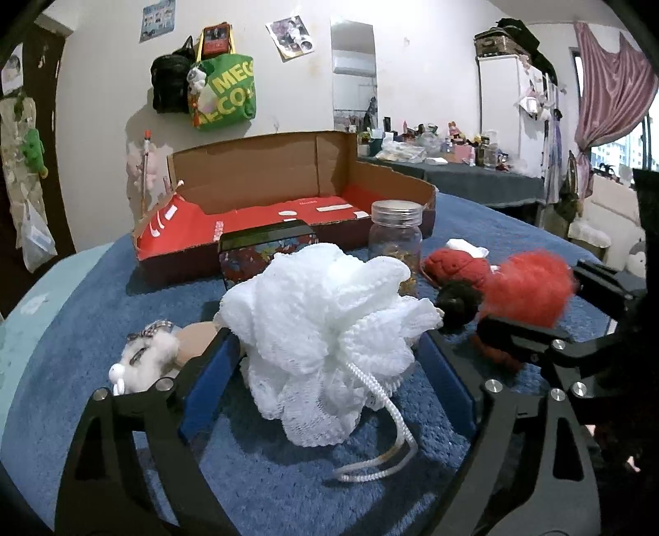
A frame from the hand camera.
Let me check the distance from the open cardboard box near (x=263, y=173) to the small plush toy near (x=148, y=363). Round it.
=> 41cm
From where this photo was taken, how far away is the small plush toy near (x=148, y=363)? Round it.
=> 11cm
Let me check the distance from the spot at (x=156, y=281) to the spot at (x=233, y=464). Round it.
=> 20cm
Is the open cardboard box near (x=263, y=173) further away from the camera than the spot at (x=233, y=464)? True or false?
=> True
